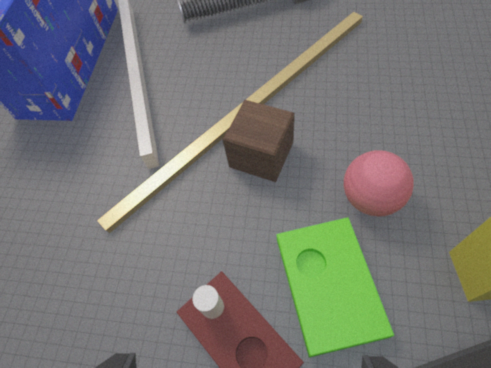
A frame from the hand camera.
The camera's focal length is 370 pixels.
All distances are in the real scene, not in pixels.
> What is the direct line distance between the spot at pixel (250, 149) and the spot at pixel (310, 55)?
12.1 cm.
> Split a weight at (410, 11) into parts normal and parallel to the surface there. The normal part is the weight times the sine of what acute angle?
90 degrees.
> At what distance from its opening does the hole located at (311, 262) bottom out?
0.5 cm.
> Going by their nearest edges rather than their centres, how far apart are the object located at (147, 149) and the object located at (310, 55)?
0.7 cm.
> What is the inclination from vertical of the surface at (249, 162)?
0 degrees.
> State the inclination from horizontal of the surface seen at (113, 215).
1 degree.
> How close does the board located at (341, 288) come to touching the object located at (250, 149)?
4.0 cm.
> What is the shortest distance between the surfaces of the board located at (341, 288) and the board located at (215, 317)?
0.4 cm.
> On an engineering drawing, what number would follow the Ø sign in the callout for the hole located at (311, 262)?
1.7 cm.
